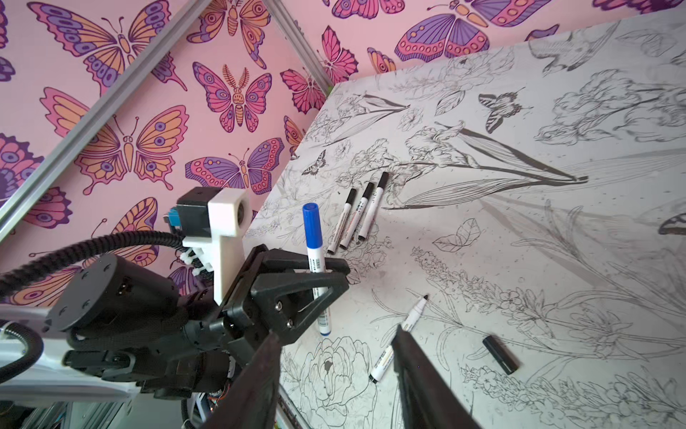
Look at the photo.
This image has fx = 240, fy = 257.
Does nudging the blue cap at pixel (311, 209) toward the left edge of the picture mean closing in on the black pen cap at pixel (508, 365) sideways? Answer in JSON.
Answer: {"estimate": "no"}
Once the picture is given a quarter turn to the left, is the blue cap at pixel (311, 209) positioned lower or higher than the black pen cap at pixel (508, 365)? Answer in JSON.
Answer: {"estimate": "lower"}
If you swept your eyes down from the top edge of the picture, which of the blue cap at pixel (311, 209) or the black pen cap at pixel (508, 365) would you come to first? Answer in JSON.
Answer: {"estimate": "the blue cap"}
